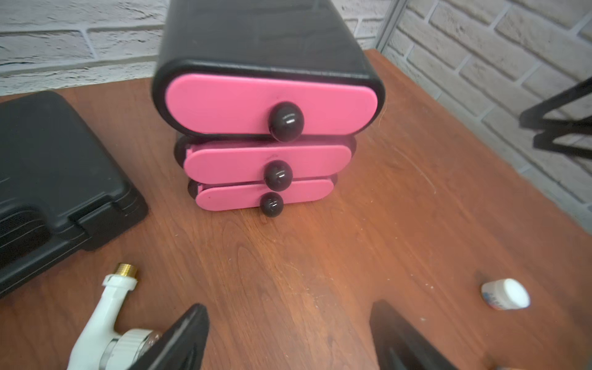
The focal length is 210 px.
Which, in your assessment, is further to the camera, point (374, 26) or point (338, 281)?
point (374, 26)

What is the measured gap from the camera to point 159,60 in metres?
0.14

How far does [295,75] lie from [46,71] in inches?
18.13

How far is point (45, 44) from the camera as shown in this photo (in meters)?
0.32

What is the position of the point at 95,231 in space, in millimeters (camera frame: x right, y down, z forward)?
(-197, 40, 207)

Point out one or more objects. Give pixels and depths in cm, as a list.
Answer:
- white-lidded paint can (506, 298): 26.4 cm

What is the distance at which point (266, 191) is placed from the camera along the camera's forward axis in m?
0.26

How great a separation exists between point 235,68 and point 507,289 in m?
0.39

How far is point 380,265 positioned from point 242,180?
0.21 m

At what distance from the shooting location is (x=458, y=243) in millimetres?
326

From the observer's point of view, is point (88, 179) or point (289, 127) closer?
point (289, 127)

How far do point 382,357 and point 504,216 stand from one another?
1.477 ft

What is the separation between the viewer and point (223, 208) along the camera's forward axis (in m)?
0.27

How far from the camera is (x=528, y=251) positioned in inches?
13.52

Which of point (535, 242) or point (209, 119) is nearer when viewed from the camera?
point (209, 119)

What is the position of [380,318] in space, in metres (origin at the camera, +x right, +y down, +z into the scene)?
(0.036, 0.049, 0.083)

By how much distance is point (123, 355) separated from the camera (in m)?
0.17

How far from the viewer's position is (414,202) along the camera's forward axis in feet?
1.15
